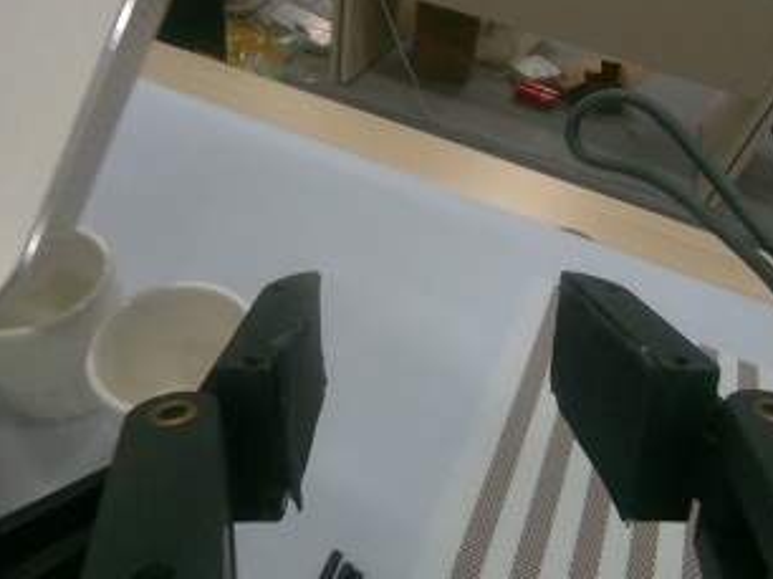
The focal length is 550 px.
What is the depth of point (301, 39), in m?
1.912
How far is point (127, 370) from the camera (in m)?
0.222
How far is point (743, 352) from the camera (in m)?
0.323
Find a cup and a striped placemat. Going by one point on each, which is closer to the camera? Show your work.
Cup: at (26, 342), depth ≈ 20.4 cm
Striped placemat: at (529, 522), depth ≈ 24.1 cm
Depths: 20.4 < 24.1
Closer: cup
